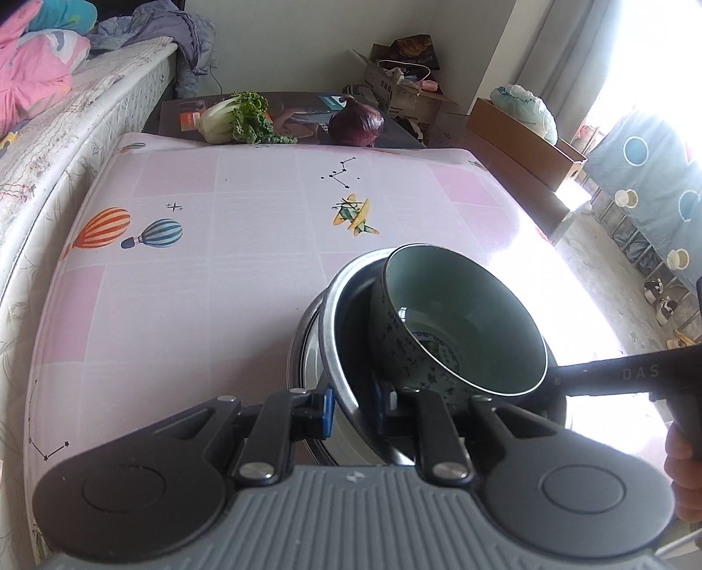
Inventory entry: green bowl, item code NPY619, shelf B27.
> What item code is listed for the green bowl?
The item code listed for the green bowl is NPY619.
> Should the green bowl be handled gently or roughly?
Gently
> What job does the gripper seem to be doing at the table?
Handling stacked bowls
> How far off is pixel (199, 98) from whoever took this picture? [centimetres] Reply in plain English.
Along the camera's viewing axis, pixel (199, 98) is 60.6 cm out.
> Estimate the camera's range to the spot at pixel (356, 121). [centimetres] Reply in plain English.
From the lens, the spot at pixel (356, 121) is about 51.3 cm away.
> How far is the celadon ceramic bowl at pixel (461, 320) located from the spot at pixel (356, 121)? [centimetres] Reply in plain English.
The celadon ceramic bowl at pixel (461, 320) and the spot at pixel (356, 121) are 45.2 cm apart.
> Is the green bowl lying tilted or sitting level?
Tilted
